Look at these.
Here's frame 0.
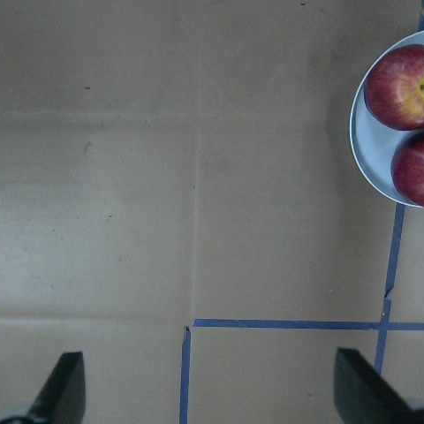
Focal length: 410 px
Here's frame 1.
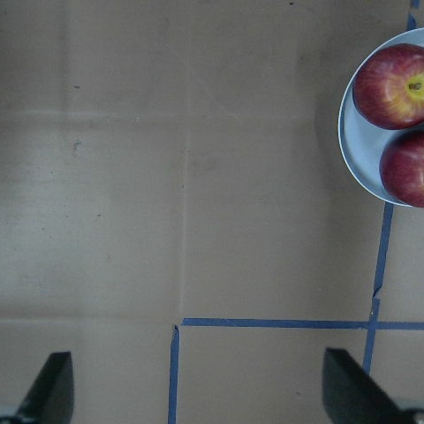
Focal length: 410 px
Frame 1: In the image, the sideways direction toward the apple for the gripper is right.
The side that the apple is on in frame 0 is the right.
